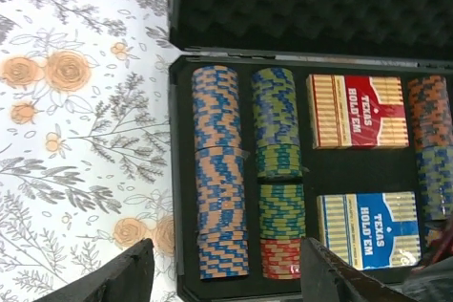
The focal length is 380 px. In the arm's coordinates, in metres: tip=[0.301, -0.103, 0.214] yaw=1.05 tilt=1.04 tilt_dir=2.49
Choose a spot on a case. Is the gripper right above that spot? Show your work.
Case: at (440, 23)
Spot straight below the gripper: (186, 256)
Error right in the image ≈ 0.219 m
Error up in the image ≈ 0.207 m
Image right, in the arm's axes = (cos(yaw), sin(yaw)) = (cos(1.05), sin(1.05)) = (0.498, 0.867)
Image up, in the arm's axes = (-sin(yaw), cos(yaw)) = (-0.867, 0.498)
Move = error right * image right + error up * image up = 0.219 * (0.498, 0.867) + 0.207 * (-0.867, 0.498) = (-0.070, 0.293) m
Goal = tip + move = (0.301, -0.103) + (-0.070, 0.293) = (0.231, 0.190) m
Distance to move = sqrt((-0.070)^2 + 0.293^2) = 0.301 m
Lined up (within 0.02 m)? 0.301 >= 0.02, so no
